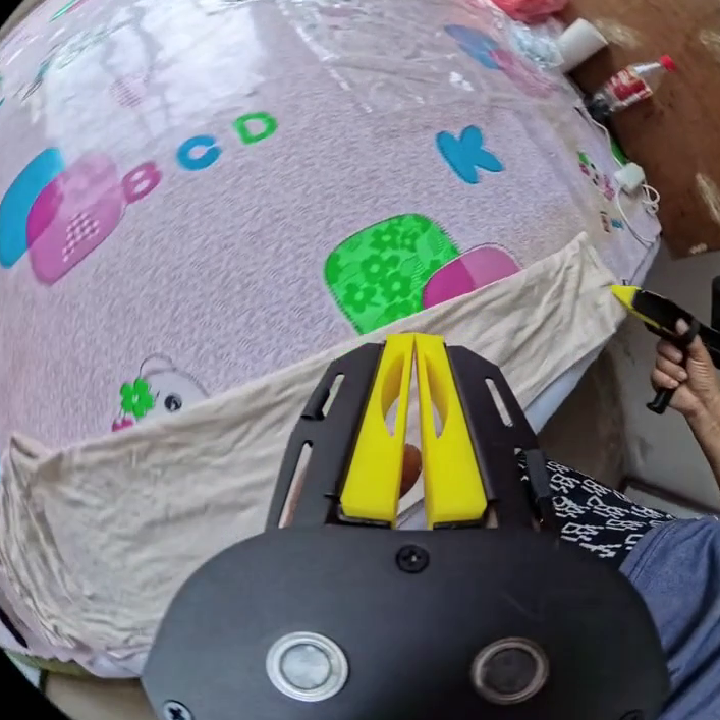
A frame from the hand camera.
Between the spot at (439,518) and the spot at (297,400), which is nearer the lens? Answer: the spot at (439,518)
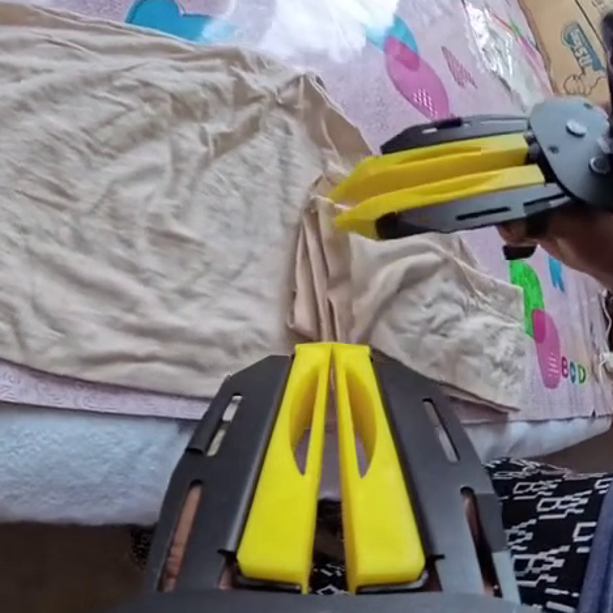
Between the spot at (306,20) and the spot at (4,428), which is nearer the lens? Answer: the spot at (4,428)
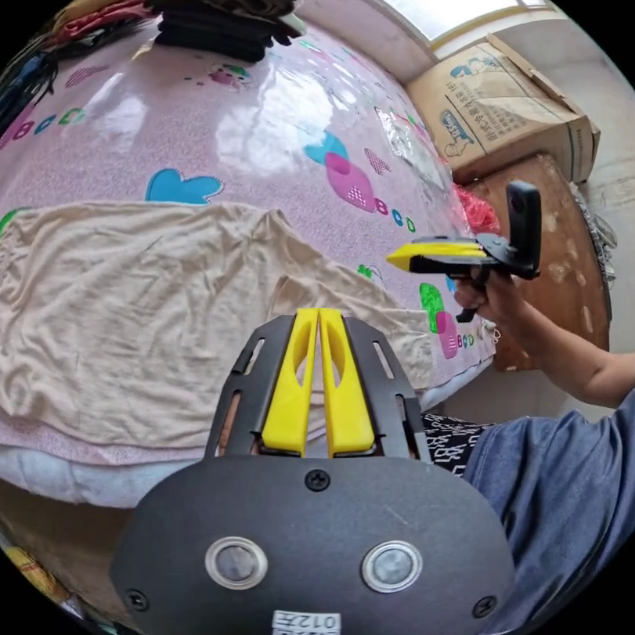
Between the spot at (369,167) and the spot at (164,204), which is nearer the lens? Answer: the spot at (164,204)
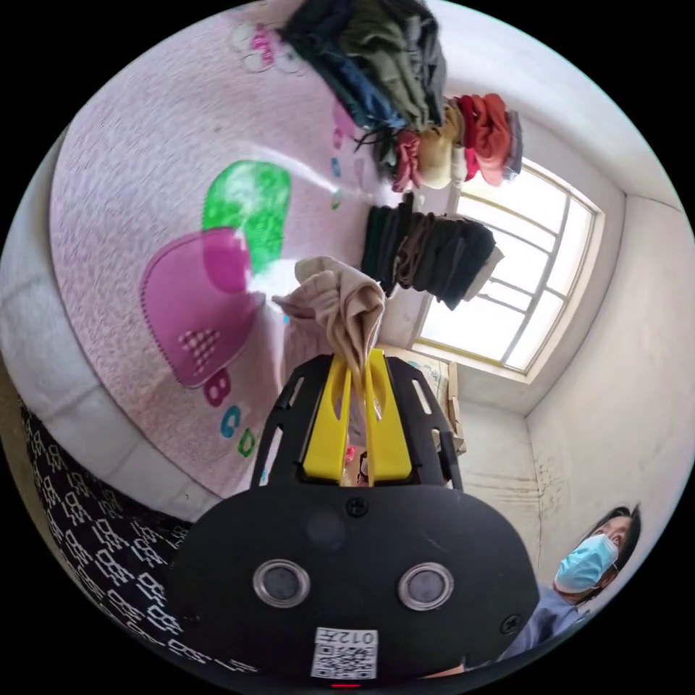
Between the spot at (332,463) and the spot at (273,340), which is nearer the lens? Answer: the spot at (332,463)
